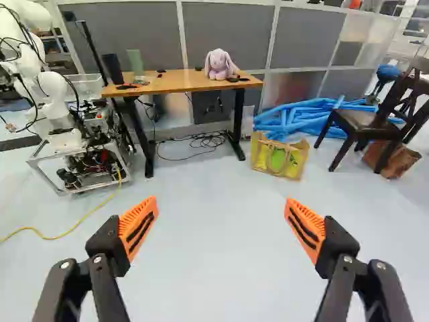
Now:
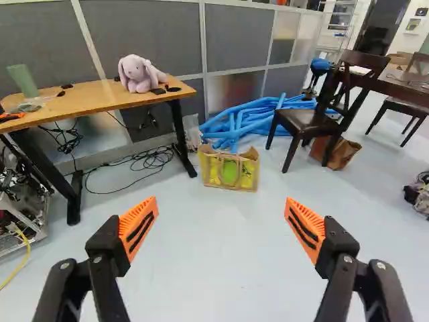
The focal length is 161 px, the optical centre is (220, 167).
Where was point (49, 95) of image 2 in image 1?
[151, 76]
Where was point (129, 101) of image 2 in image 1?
[209, 85]
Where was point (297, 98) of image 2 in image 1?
[356, 103]
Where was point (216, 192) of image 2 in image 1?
[261, 176]
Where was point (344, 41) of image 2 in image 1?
[420, 50]
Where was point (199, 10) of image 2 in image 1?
[274, 12]
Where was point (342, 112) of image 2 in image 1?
[405, 118]
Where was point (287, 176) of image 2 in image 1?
[334, 175]
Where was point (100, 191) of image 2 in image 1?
[167, 157]
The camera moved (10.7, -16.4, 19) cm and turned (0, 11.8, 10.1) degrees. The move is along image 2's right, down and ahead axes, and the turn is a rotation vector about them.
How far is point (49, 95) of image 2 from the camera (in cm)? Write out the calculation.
In image 1: (151, 76)
Lens distortion: too large to triangulate
Estimated depth ≈ 92.2 cm
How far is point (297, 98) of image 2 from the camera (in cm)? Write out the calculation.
In image 1: (356, 103)
Lens distortion: small
Corrected for the turn = (356, 103) rotated by (0, -11.8, -10.1) degrees = (296, 94)
Disparity in y = 94 - 98 = -4 px, too small to triangulate
Estimated depth ≈ 228.4 cm
